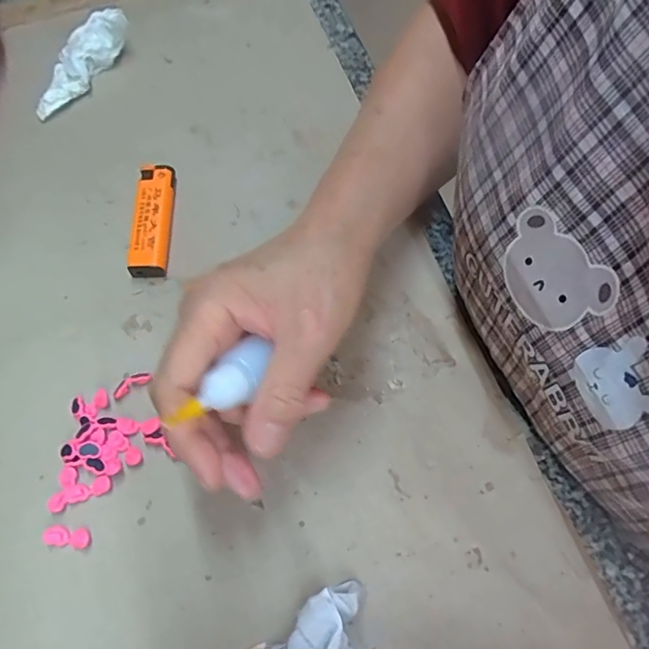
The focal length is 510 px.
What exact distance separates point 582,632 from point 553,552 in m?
0.036

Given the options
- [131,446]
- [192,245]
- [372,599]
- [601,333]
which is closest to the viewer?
[601,333]

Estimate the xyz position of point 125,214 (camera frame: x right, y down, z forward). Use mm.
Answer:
(-136, -73, 346)

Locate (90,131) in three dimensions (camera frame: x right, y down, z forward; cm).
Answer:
(-17.4, -14.2, 38.3)

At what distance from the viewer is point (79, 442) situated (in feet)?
0.870

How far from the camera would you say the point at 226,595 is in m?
0.236

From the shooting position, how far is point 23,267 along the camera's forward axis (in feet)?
1.088

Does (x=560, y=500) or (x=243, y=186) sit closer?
(x=560, y=500)

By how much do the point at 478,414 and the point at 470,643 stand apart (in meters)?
0.114

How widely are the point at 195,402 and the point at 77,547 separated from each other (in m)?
0.124

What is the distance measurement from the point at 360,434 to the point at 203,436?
0.102m

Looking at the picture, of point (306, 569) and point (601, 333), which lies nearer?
point (601, 333)

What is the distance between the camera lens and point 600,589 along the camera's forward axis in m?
0.248

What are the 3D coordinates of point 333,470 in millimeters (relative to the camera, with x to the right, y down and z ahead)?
(4, 77, 263)

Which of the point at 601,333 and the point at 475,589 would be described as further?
the point at 475,589

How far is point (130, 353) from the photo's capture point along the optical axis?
300 mm

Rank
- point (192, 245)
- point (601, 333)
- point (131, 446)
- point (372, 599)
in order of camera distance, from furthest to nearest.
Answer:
1. point (192, 245)
2. point (131, 446)
3. point (372, 599)
4. point (601, 333)

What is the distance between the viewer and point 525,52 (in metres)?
0.217

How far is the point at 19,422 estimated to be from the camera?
28.1 centimetres

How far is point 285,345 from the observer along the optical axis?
0.211 meters

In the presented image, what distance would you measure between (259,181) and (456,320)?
162mm

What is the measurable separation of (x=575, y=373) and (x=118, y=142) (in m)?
0.331

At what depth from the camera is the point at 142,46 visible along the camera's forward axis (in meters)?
0.413
